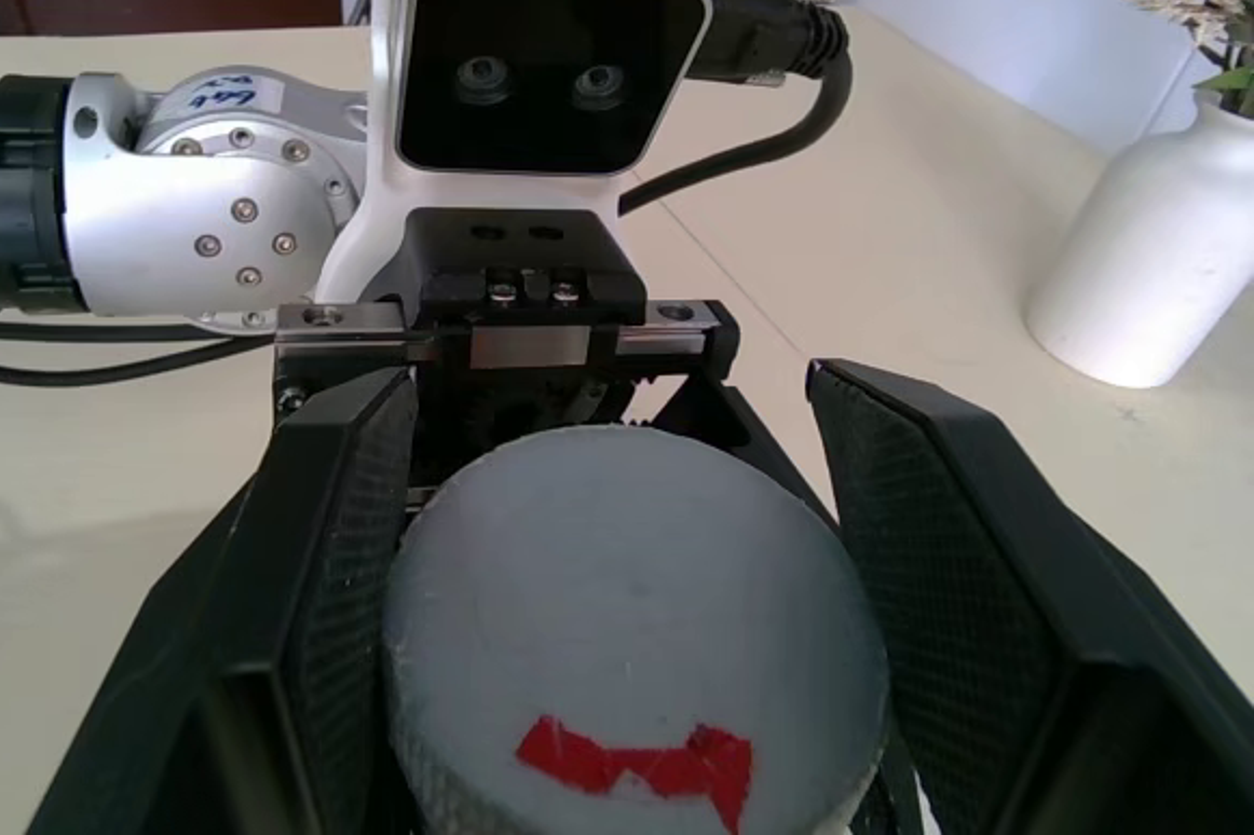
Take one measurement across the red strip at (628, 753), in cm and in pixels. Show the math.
Actual size ≈ 1.7 cm
Edge pixels: (534, 727), (748, 788)
Size in the image = sqrt((748 - 534)^2 + (788 - 727)^2) = 223 px
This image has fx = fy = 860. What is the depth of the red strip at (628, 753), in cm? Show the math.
Depth = focal length * actual size / size in the image = 860 * 1.7 / 223 = 6.6 cm
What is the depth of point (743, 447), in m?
0.13
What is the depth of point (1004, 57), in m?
0.73
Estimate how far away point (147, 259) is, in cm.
18.2
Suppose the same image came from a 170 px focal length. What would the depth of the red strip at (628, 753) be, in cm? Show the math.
Depth = focal length * actual size / size in the image = 170 * 1.7 / 223 = 1.3 cm
